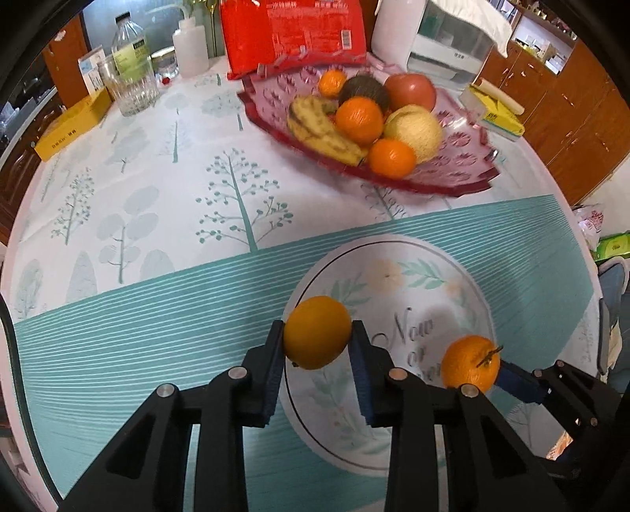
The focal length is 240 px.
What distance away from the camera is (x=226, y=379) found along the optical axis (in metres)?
0.074

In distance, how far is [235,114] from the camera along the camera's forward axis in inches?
10.18

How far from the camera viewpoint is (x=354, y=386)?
158mm

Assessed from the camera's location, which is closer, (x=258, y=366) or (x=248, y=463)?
(x=258, y=366)

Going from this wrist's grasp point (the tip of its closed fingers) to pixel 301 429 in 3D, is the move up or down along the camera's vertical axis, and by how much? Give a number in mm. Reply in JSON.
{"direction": "down", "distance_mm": 80}

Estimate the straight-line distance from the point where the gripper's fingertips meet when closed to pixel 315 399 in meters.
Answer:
0.062

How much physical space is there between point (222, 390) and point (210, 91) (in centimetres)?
40.5

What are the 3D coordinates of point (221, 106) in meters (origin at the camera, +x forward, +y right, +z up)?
(0.266, -0.128, 0.224)

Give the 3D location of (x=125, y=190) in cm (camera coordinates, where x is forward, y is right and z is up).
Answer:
(20.0, -21.1, 8.5)

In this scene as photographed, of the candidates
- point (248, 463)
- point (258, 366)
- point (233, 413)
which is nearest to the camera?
point (233, 413)

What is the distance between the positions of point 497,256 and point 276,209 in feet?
0.804

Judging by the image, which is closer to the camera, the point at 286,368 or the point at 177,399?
the point at 177,399

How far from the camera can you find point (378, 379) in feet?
0.250

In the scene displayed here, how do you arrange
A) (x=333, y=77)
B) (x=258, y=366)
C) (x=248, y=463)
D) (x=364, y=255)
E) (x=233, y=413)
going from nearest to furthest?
(x=233, y=413)
(x=258, y=366)
(x=248, y=463)
(x=364, y=255)
(x=333, y=77)

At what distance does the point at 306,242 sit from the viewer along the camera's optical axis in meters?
0.197

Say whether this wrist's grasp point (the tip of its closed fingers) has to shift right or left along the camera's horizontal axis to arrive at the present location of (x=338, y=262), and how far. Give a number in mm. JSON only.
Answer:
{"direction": "right", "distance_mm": 20}

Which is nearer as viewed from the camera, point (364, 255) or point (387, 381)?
point (387, 381)

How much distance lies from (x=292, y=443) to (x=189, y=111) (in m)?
0.400

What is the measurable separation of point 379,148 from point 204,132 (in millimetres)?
207

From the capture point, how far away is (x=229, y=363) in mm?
155

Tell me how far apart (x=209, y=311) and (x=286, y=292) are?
0.060 m

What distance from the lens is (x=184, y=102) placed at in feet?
0.881

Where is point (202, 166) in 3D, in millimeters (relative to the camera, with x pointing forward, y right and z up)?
(219, -117, 106)

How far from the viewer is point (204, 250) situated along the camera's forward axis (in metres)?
0.185

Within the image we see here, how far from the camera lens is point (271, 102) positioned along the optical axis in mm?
205

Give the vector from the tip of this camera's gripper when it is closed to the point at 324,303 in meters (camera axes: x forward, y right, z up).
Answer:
(-0.020, 0.005, 0.018)
